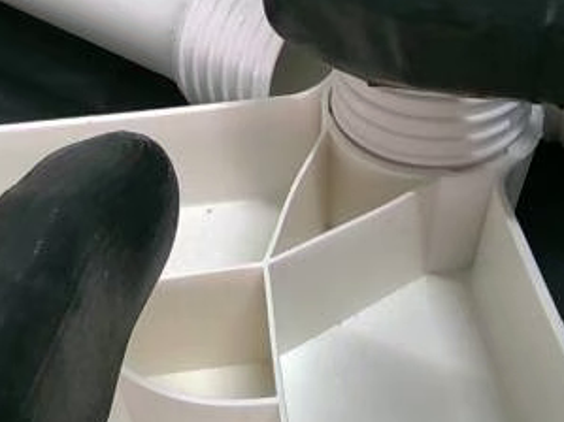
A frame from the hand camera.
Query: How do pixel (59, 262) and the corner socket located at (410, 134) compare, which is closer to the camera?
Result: Pixel (59, 262) is nearer.
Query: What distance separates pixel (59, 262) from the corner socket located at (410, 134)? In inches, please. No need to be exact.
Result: Estimated: 5 inches.
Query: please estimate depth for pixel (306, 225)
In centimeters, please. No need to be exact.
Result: Around 19 centimeters.
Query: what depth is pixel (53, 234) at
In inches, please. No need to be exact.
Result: Approximately 3 inches.
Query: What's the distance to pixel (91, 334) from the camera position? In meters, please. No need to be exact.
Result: Pixel (91, 334) sits about 0.07 meters away.
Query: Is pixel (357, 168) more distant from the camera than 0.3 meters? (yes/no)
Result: no
